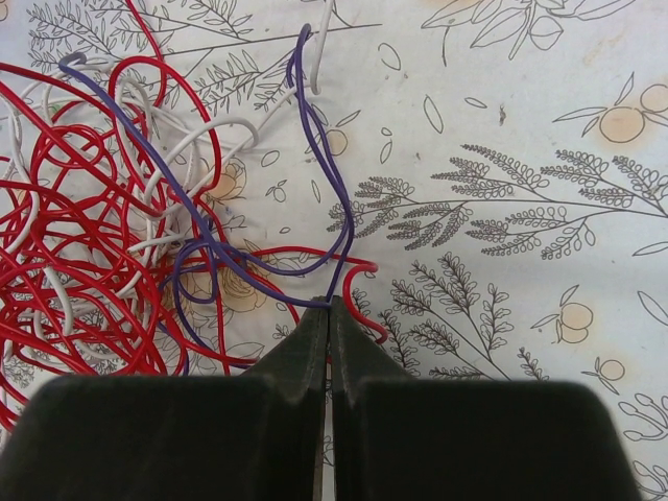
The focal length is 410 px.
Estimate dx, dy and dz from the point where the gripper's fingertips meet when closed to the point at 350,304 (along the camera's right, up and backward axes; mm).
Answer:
(7, 1, -1)

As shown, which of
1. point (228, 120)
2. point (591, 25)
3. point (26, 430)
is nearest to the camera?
point (26, 430)

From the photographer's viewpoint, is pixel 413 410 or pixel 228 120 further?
pixel 228 120

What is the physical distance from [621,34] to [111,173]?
0.185 metres

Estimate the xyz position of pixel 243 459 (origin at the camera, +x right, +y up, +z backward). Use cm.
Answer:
(-0.7, -1.6, -3.1)

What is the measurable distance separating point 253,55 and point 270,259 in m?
0.076

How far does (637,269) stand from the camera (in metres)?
0.125

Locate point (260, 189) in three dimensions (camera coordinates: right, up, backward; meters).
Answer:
(-0.028, 0.025, -0.156)

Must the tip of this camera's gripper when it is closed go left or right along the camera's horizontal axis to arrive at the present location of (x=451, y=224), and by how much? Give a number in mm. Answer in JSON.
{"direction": "right", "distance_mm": 41}

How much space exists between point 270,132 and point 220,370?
9.9 cm

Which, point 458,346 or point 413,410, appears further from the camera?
point 458,346

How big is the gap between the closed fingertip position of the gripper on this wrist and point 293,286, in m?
0.018

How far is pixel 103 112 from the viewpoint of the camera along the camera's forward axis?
16.6 cm

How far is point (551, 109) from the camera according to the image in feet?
0.413

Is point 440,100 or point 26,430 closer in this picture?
point 26,430

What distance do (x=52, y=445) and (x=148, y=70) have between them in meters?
0.168

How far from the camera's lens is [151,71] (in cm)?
16.3

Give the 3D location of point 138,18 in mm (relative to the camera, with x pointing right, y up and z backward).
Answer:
(-78, 94, -161)

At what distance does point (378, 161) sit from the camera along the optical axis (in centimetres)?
14.3

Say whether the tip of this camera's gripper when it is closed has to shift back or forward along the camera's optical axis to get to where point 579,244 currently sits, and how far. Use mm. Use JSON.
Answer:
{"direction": "back", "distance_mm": 21}

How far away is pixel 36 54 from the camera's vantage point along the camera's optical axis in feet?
0.584

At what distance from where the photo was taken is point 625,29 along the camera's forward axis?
118mm

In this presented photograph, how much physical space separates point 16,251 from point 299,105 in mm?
108

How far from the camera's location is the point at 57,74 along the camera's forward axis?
17.2cm

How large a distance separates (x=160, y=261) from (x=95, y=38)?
0.099m

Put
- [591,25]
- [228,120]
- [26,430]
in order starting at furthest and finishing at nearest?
[228,120], [591,25], [26,430]

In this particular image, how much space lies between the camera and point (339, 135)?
14.5 centimetres
